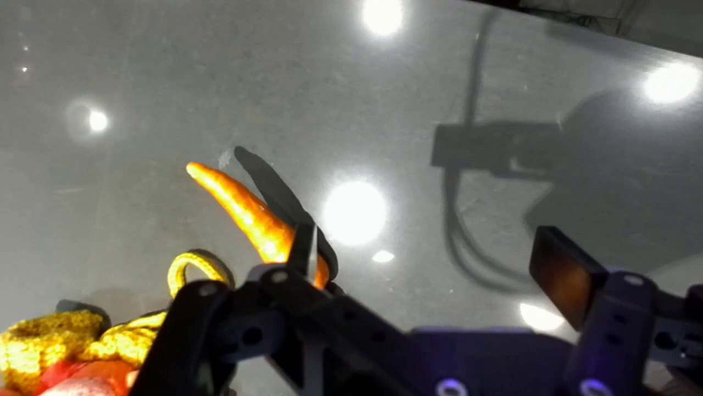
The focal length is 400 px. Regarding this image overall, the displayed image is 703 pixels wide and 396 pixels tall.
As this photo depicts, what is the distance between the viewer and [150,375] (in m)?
0.079

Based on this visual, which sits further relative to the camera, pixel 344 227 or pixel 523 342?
pixel 344 227

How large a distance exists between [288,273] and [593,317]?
78 millimetres

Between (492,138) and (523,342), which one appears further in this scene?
(492,138)

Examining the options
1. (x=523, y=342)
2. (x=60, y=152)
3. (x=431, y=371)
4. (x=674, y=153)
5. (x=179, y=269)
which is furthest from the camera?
(x=60, y=152)

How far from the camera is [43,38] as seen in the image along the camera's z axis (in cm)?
39.0

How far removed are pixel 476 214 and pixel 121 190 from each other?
0.331 meters

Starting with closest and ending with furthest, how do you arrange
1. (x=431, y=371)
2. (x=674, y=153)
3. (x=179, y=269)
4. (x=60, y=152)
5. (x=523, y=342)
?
(x=431, y=371) → (x=523, y=342) → (x=674, y=153) → (x=179, y=269) → (x=60, y=152)

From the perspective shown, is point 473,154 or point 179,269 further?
point 179,269

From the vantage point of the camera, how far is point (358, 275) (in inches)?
13.57

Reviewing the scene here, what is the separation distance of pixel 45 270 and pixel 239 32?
327mm

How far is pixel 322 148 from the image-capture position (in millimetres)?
339

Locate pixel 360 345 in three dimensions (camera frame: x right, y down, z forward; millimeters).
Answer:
(1, 30, 82)

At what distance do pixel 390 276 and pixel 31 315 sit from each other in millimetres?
401

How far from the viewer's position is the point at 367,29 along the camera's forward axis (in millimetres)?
318

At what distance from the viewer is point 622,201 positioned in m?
0.290

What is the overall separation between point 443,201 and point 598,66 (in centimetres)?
14.3

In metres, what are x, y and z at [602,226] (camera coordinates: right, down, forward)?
(0.182, 0.020, 0.295)

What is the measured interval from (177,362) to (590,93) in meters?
0.309

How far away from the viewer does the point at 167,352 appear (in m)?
0.086

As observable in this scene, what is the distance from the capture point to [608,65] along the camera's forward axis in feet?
0.924

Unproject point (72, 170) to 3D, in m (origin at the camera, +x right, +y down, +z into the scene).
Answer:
(-0.281, -0.029, 0.403)

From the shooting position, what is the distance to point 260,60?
34.2 centimetres
